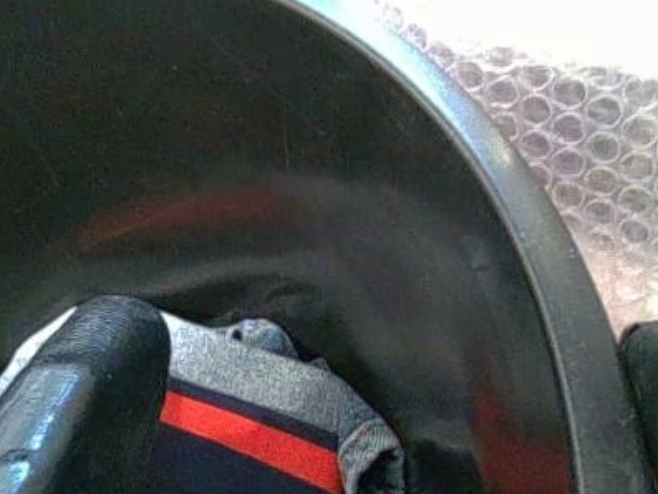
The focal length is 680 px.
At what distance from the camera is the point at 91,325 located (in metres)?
0.086

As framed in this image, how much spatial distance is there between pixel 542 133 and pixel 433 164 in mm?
46

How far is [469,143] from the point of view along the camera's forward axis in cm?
12.0

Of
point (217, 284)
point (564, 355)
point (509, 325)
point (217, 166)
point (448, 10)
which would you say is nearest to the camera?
point (564, 355)

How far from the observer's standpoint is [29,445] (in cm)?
6.2

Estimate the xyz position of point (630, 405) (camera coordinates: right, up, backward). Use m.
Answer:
(0.038, -0.020, -0.084)

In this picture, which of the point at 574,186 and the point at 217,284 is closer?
the point at 574,186

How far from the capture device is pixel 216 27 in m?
0.164

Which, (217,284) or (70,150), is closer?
(70,150)

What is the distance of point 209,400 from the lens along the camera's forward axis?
0.269 metres

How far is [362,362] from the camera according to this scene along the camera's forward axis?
0.778 feet

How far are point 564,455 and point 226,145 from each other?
143 mm

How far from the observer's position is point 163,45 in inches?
6.94

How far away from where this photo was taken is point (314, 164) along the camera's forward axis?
178mm

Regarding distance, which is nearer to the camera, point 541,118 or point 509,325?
point 509,325

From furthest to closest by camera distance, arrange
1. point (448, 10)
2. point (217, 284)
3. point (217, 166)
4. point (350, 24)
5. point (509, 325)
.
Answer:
point (217, 284) → point (217, 166) → point (448, 10) → point (350, 24) → point (509, 325)

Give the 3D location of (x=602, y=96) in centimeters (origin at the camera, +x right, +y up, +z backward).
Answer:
(6.3, 3.5, -15.5)

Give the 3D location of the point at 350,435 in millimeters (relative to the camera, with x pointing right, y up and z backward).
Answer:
(8, -67, -235)

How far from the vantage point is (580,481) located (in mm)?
77

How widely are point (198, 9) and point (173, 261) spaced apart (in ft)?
0.400

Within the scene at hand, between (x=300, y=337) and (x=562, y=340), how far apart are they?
19.0cm

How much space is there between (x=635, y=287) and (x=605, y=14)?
0.071 m

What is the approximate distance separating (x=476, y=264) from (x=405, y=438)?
0.387 feet
